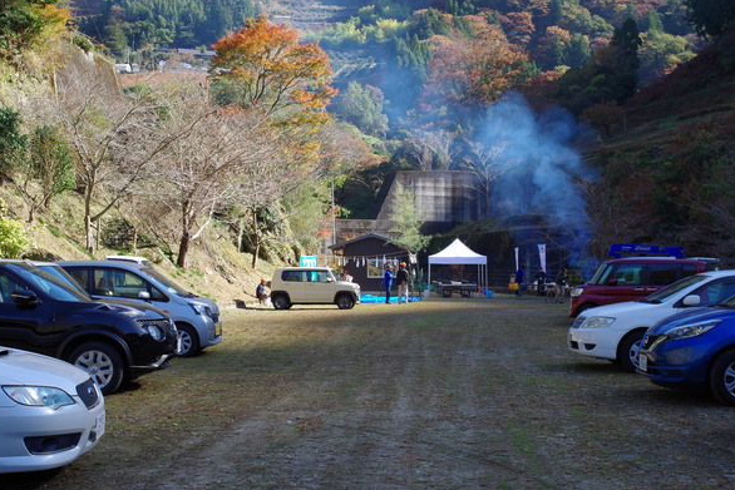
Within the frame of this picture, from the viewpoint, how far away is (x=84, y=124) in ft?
81.0

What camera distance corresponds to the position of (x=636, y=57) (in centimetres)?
6564

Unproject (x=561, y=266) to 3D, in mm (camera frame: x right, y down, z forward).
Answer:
(11598, 1274, 44964)

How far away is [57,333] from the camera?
8765 millimetres

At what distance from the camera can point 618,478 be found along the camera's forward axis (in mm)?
5625

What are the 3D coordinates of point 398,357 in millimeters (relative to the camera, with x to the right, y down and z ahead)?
(542, 1992, 13261)

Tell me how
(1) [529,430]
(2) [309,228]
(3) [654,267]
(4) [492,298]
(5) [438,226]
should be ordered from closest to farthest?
(1) [529,430] < (3) [654,267] < (4) [492,298] < (2) [309,228] < (5) [438,226]

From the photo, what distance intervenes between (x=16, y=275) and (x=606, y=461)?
6.63 m

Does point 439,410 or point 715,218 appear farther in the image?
point 715,218

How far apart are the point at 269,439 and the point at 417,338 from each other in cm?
987

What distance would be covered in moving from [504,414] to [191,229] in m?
23.5

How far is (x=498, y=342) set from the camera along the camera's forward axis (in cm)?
1580

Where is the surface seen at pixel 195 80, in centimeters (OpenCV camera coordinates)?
(-975, -929, 4237)

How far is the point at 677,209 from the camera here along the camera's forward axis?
1344 inches

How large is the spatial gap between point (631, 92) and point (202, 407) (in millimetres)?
61990

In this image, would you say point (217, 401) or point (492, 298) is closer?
point (217, 401)

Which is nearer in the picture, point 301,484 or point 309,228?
point 301,484

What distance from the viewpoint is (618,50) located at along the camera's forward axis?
65765 millimetres

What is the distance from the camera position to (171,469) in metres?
5.85

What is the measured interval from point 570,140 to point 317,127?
29597 mm

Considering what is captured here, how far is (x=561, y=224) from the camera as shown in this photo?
4383 centimetres

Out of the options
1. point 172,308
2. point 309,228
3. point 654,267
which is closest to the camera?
point 172,308

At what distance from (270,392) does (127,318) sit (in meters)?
2.01
